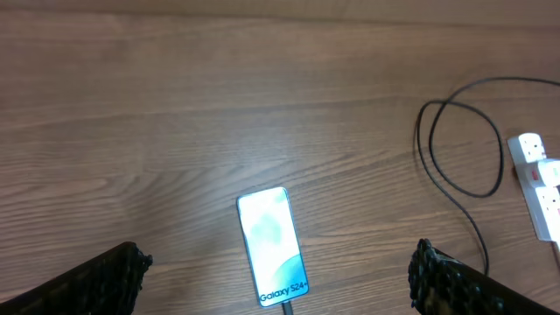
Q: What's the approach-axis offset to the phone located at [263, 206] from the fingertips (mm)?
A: Close to 274 mm.
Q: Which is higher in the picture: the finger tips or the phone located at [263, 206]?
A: The phone located at [263, 206] is higher in the picture.
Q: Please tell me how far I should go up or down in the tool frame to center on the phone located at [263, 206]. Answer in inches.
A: The gripper should go 6.9 in down.
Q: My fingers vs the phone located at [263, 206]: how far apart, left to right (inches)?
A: Close to 1.0 in to the left.
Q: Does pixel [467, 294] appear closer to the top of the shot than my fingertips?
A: No.
